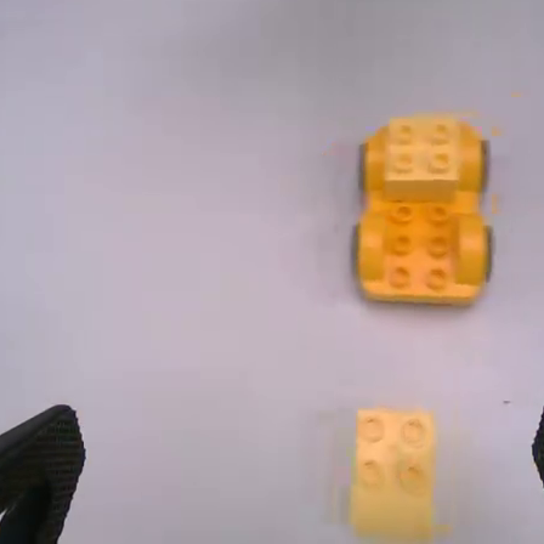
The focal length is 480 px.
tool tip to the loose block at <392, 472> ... 104 mm
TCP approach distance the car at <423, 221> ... 138 mm
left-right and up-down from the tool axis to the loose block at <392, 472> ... right: 32 mm, then down: 82 mm
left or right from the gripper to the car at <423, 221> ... right
